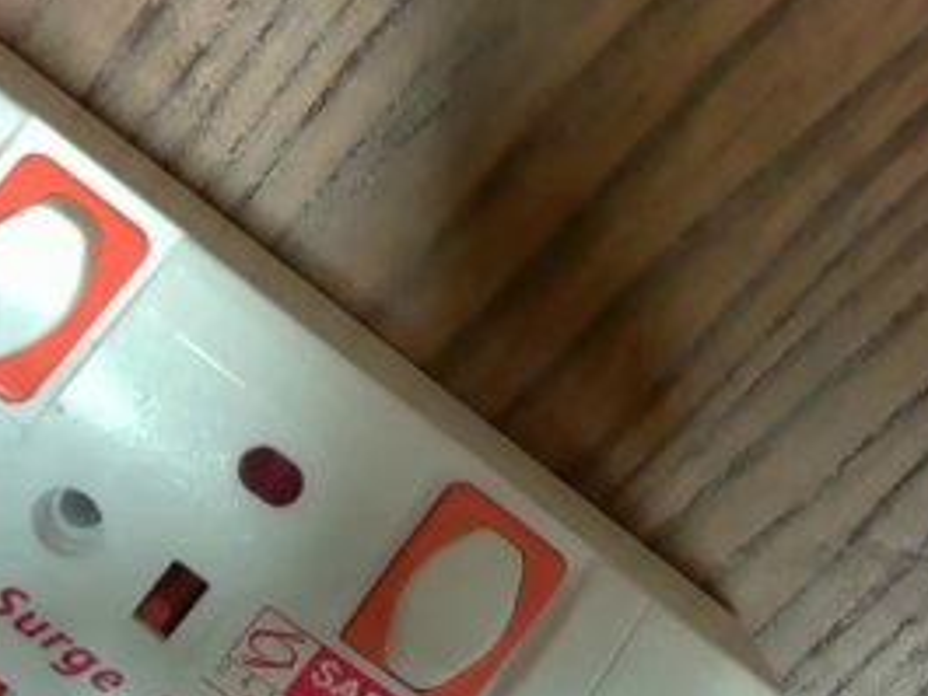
### With the orange-rimmed switch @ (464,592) as the goal, is the required motion of the white power strip to the left or to the right in the image?
right

### I need to know whether the orange-rimmed switch is too wide for fingers that open to 3 centimeters. Is it? Reply YES or NO.
NO

